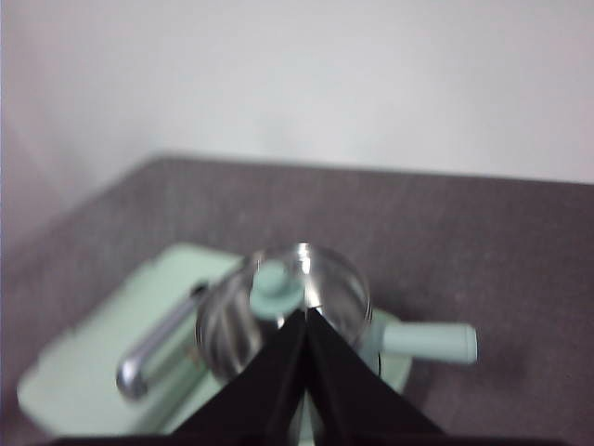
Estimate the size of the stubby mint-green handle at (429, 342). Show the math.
Physical size ≈ 7.4 cm
Endpoints: (381, 341), (476, 344)
Size in pixels = √((476 - 381)² + (344 - 341)²) = 95 px
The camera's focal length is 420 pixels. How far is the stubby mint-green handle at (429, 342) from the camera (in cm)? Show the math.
Depth = focal length × physical size / size in pixels = 420 × 7.4 / 95 = 32.7 cm
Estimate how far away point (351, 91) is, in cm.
74.5
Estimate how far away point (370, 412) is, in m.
0.071
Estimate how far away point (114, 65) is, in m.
0.982
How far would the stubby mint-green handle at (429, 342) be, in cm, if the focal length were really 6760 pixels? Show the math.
Depth = focal length × physical size / size in pixels = 6760 × 7.4 / 95 = 526.6 cm
